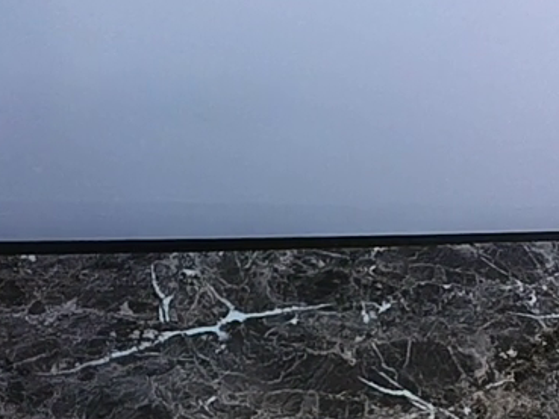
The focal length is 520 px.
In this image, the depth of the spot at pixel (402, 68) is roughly 48.7 cm.
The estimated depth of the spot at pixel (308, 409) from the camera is 42.8 cm.
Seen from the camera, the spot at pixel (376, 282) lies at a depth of 56.4 cm.
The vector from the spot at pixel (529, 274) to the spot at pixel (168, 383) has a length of 48.2 cm.
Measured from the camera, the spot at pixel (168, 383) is 41.9 cm away.
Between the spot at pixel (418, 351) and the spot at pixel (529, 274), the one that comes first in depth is the spot at pixel (418, 351).
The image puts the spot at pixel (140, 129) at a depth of 46.4 cm.
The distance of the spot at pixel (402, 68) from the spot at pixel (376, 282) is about 23.2 cm.
